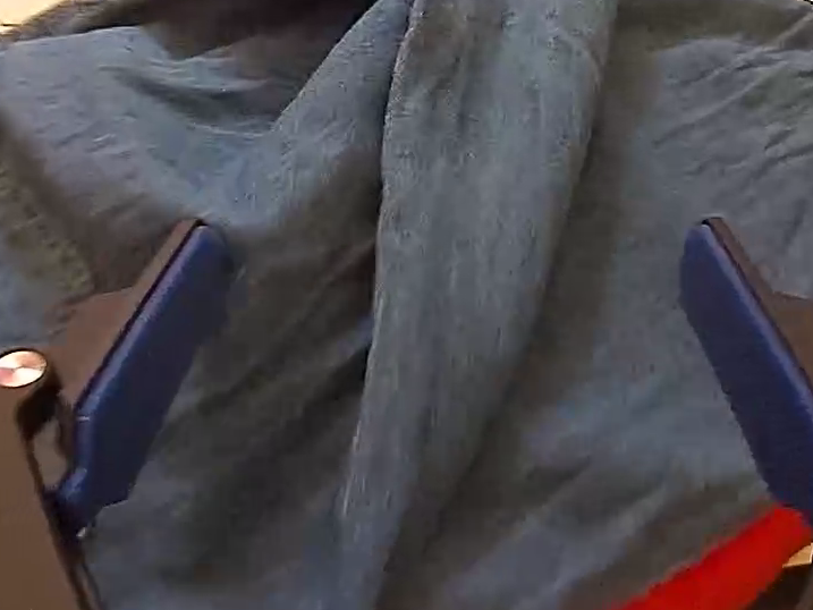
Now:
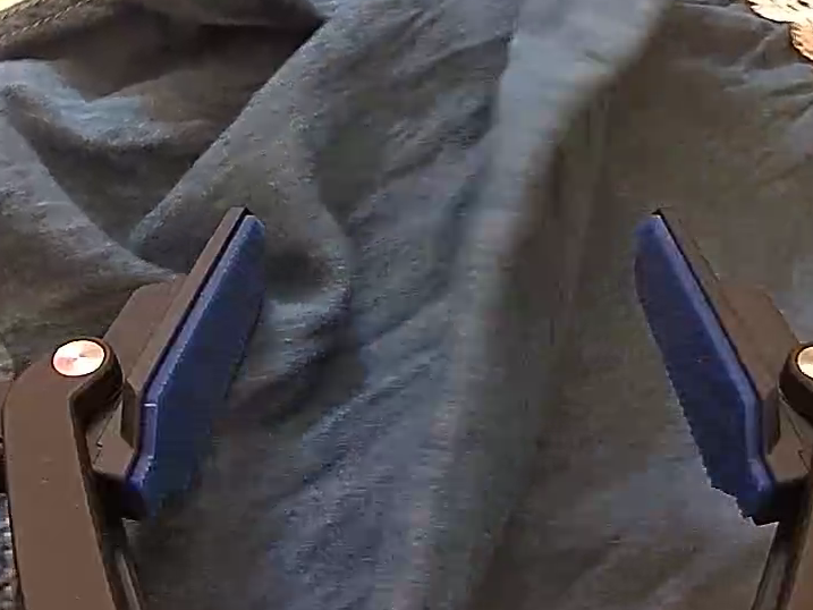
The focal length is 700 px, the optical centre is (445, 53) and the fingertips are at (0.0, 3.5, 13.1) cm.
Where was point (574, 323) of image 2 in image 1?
[577, 280]
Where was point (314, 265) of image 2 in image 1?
[363, 221]
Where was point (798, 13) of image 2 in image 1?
out of view
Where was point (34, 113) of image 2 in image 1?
[128, 74]
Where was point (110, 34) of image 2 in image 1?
[198, 2]
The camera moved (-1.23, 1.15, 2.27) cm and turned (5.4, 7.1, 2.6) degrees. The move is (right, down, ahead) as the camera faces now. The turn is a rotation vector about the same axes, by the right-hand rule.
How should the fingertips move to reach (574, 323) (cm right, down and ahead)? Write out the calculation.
Same point in image 1: (577, 280)
Lens distortion: noticeable, but triangulation still works here
With the camera's turn undone = (577, 280) rotated by (-5.4, -7.1, -2.6) degrees = (504, 346)
Parallax in x = 504 − 574 = -70 px
Pixels from centre = 504 − 445 = 59 px
Depth = (focal length × move right − pixels from centre × move ahead) / parallax = (700 × (-1.23) − 59 × 2.27) / (-70) = (-861 − 133.93) / (-70) = -994.93 / (-70) = 14.2 cm
Right of the camera ≈ 2.8 cm
Down from the camera ≈ 5.9 cm
From the fingertips = (right, down, depth) − fingertips = (2.8, 5.9, 14.2) − (0.0, 3.5, 13.1) = (2.8, 2.4, 1.1) cm
Is that point where the fingertips would close? no
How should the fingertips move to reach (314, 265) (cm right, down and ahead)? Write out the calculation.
Same point in image 1: (363, 221)
Lens distortion: too large to triangulate
Depth by eye ≈ 12.8 cm
Right of the camera ≈ -2.5 cm
Down from the camera ≈ 4.1 cm
From the fingertips = (right, down, depth) − fingertips = (-2.5, 4.1, 12.8) − (0.0, 3.5, 13.1) = (-2.5, 0.6, -0.3) cm
Is that point where the fingertips would close? maybe
